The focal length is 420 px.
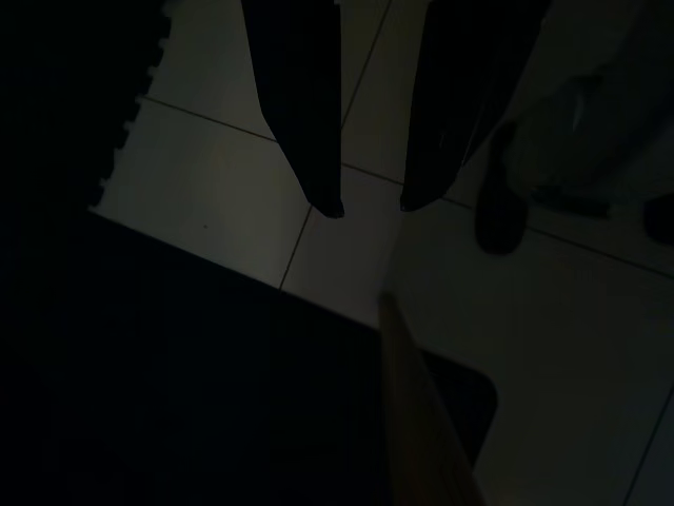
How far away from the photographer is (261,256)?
703mm

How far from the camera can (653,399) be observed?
601 mm

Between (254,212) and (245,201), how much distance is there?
0.078ft

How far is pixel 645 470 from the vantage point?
0.601 meters

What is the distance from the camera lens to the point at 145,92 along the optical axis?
2.464ft

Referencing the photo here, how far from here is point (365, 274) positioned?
2.203 feet

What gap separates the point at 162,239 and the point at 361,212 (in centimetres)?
35.4

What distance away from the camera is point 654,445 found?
59.9 cm

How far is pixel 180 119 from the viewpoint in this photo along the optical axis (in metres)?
0.740

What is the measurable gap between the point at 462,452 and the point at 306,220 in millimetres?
490

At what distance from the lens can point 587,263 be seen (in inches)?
24.16

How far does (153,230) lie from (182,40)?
1.125ft

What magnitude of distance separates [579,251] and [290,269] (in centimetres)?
44.4

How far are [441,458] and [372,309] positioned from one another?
43.7 cm

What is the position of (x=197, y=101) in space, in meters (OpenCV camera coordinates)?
(-0.245, -0.279, 0.735)

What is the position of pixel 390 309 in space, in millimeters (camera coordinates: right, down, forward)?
(72, 66, 568)

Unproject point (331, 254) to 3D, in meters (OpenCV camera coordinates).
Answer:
(-0.009, -0.009, 0.682)

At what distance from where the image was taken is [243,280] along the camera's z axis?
0.703 meters
